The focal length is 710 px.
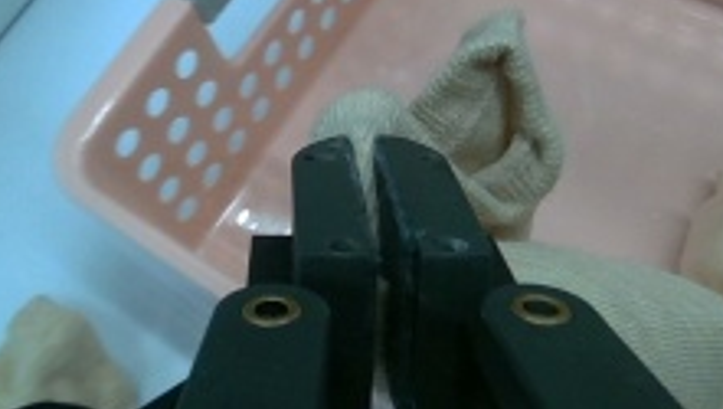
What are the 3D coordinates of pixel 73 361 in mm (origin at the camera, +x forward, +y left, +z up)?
(241, 100, -54)

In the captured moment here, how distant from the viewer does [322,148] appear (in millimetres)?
115

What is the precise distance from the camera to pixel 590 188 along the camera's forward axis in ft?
0.828

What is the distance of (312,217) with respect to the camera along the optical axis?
0.284 ft

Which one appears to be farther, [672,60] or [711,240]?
[672,60]

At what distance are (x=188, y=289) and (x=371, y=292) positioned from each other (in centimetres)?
18.8

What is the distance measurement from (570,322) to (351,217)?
28 millimetres

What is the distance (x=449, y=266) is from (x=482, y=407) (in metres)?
0.016

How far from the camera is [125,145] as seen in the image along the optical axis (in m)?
0.209

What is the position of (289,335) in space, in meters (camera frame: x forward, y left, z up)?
(0.069, 0.007, -0.012)

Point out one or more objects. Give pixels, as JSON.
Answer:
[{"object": "sock", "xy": [466, 135]}]

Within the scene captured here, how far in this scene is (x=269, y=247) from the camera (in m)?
0.094

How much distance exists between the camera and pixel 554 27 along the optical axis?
27.8cm

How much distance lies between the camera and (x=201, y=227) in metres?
0.254

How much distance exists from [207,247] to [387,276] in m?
0.176

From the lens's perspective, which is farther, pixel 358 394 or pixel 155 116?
pixel 155 116

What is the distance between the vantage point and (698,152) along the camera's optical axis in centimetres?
25.4

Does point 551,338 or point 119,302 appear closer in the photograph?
point 551,338
